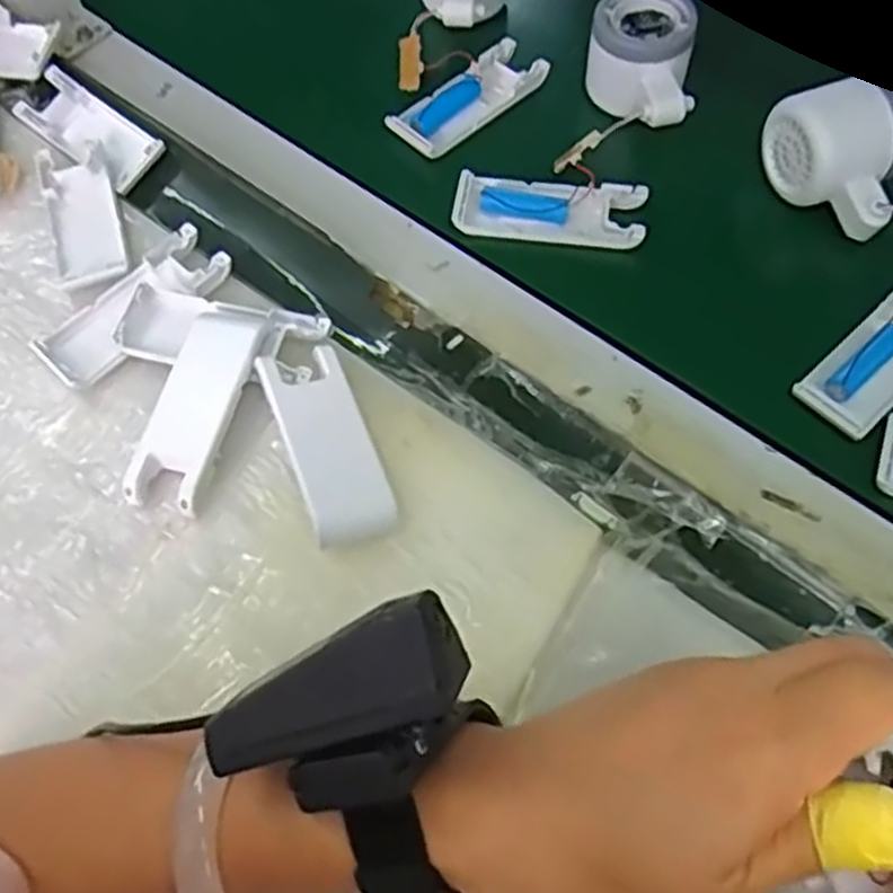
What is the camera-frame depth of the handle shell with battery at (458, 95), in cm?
52.9
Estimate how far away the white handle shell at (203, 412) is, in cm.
41.3
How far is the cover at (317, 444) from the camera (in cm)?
39.5
